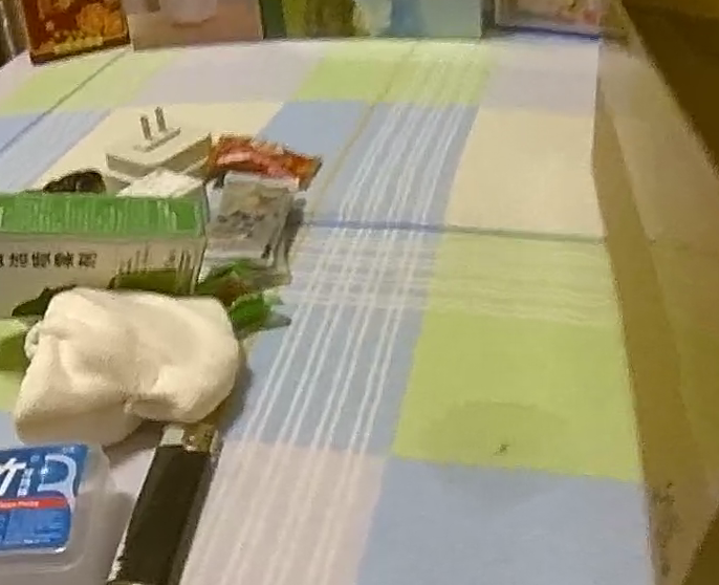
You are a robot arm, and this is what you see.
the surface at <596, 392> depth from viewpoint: 323 mm.
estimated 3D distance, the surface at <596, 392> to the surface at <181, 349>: 176 mm.
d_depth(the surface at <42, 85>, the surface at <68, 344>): 411 mm.
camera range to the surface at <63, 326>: 302 mm.
